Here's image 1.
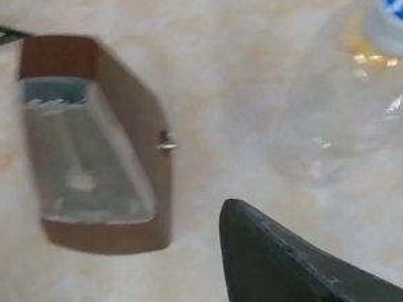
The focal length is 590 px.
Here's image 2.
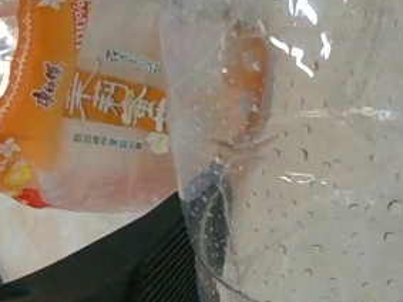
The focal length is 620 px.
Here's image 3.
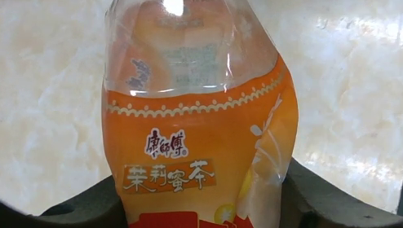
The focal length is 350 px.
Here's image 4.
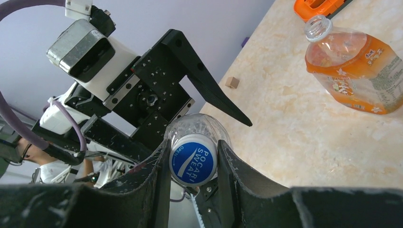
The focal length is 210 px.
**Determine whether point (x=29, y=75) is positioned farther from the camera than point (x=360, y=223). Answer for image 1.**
No.

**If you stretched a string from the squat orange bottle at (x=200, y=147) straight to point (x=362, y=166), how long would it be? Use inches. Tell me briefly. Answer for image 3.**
About 10.6 inches.

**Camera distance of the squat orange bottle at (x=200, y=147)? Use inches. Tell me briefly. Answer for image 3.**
3.3 inches from the camera.

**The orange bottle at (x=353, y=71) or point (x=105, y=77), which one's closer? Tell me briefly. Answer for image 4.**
It looks like point (x=105, y=77) is nearer.

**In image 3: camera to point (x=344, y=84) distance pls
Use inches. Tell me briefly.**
Estimated at 12.4 inches.

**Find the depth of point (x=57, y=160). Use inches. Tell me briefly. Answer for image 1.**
The depth is 12.4 inches.

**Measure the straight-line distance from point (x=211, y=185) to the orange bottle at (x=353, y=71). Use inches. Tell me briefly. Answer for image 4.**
Somewhere around 17.0 inches.

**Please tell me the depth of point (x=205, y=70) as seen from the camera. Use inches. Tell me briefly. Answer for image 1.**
19.1 inches from the camera.

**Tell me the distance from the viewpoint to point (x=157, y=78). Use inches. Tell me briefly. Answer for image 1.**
I'd say 18.9 inches.

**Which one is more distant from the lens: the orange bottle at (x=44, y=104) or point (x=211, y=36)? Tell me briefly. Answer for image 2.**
The orange bottle at (x=44, y=104), by depth.

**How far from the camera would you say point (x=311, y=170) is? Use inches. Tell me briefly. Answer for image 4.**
Its depth is about 14.8 inches.

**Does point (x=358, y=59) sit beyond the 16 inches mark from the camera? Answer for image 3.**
No.

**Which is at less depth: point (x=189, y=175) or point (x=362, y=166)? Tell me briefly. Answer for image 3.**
That would be point (x=189, y=175).

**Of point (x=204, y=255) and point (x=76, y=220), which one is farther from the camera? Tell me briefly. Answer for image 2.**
Probably point (x=76, y=220).

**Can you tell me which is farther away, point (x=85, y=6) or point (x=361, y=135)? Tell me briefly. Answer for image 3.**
Point (x=85, y=6) is more distant.

